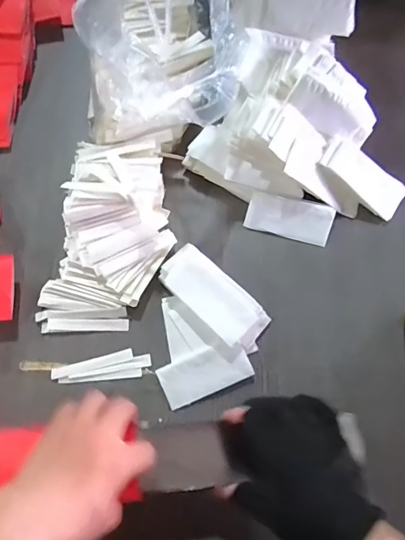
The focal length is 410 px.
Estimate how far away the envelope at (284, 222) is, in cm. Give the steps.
Edges: (247, 208), (331, 228)
Physical size ≈ 10.1 cm
Size in the image = √((331 - 247)² + (228 - 208)²) = 86 px
Distance from the camera = focal length · physical size / size in the image = 410 · 10.1 / 86 = 48.2 cm
